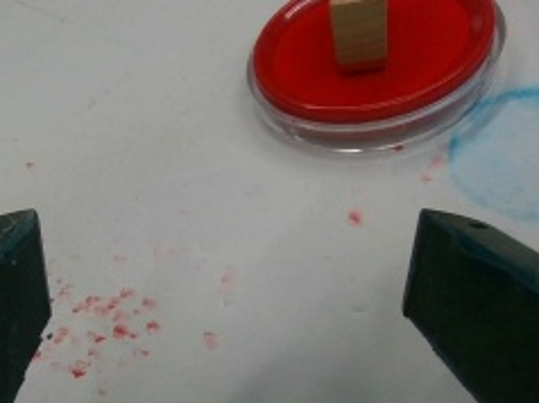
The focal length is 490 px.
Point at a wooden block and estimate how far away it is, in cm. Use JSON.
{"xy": [365, 46], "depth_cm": 14.7}
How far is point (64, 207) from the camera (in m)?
0.186
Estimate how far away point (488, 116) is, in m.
0.149
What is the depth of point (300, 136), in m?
0.163
